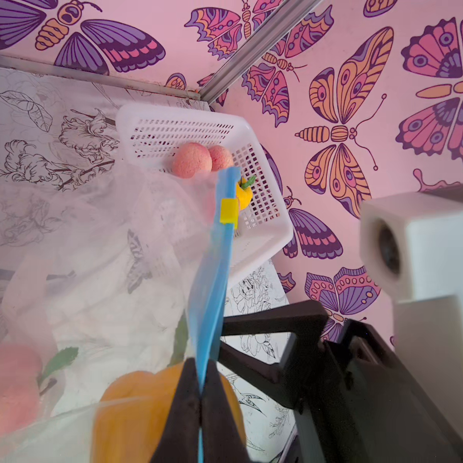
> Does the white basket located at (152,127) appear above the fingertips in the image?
yes
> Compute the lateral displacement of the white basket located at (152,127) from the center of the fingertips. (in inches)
left 2.9 inches
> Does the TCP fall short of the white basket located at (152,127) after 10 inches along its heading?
yes
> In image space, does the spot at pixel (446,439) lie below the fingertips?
yes
